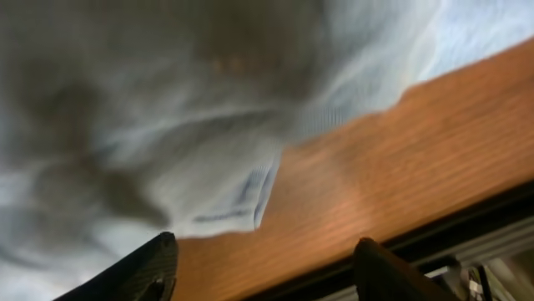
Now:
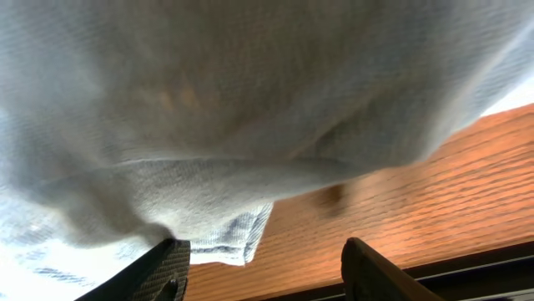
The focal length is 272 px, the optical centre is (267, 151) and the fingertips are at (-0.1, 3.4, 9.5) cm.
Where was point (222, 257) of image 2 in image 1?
[235, 223]
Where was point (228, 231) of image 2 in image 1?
[241, 193]
